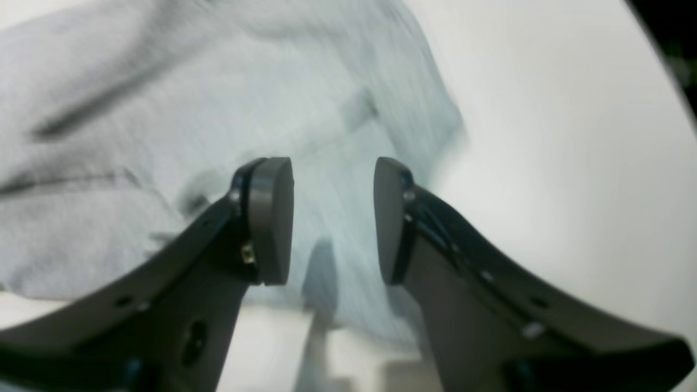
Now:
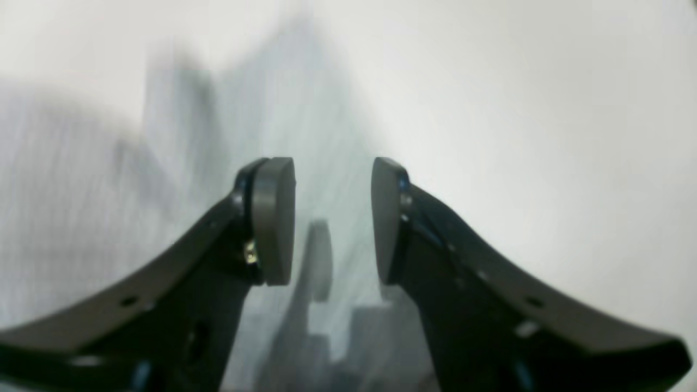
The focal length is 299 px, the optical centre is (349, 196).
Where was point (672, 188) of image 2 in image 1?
[564, 112]
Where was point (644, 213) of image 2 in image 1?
[548, 133]
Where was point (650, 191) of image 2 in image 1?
[548, 117]
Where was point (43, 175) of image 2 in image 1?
[71, 184]
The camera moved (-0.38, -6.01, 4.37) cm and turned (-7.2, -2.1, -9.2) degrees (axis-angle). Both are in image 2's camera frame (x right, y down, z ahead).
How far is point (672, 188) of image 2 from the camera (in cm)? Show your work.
In image 1: (564, 112)
Lens distortion: small
With the camera's turn undone = (564, 112) rotated by (7.2, 2.1, 9.2) degrees = (604, 106)
Shift in y = 106 − 188 = -82 px
Pixels from centre = 106 − 196 = -90 px
Depth = (focal length × move down − pixels from centre × move ahead) ÷ shift = (299 × (-6.01) − (-90) × 4.37) ÷ (-82) = (-1796.99 − (-393.3)) ÷ (-82) = -1403.69 ÷ (-82) = 17.1 cm
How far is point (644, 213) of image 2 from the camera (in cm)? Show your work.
In image 1: (548, 133)
Lens distortion: small
With the camera's turn undone = (548, 133) rotated by (7.2, 2.1, 9.2) degrees = (581, 126)
Shift in y = 126 − 213 = -87 px
Pixels from centre = 126 − 196 = -70 px
Depth = (focal length × move down − pixels from centre × move ahead) ÷ shift = (299 × (-6.01) − (-70) × 4.37) ÷ (-87) = (-1796.99 − (-305.9)) ÷ (-87) = -1491.09 ÷ (-87) = 17.1 cm
